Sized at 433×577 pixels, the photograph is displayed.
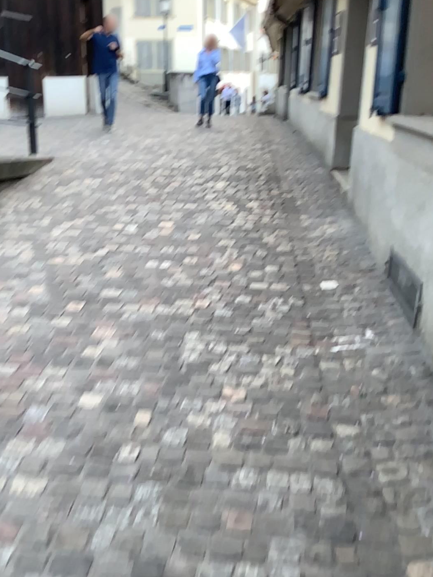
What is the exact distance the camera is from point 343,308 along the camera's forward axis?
134 inches

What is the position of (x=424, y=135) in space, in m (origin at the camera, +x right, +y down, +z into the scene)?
(1.02, -0.75, 3.19)

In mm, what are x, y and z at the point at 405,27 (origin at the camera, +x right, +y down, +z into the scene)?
(1034, -1428, 3534)

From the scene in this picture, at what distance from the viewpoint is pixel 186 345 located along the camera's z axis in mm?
3005

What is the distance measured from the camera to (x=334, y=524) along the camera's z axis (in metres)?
1.96

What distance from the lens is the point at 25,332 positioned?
308cm

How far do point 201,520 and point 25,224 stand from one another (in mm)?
3248

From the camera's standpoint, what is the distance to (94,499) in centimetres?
203

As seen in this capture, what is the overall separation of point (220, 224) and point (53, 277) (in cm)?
149

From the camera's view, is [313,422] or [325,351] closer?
[313,422]

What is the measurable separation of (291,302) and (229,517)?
168cm

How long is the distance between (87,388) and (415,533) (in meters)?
1.34

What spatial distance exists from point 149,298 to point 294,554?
1869mm

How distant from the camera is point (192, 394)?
2612 millimetres

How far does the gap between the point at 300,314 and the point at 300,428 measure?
40.0 inches

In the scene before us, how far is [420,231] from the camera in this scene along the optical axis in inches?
117

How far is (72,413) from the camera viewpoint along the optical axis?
2469 mm

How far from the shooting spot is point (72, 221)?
4.79 m

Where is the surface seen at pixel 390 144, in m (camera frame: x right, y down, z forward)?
(0.99, -0.82, 3.69)
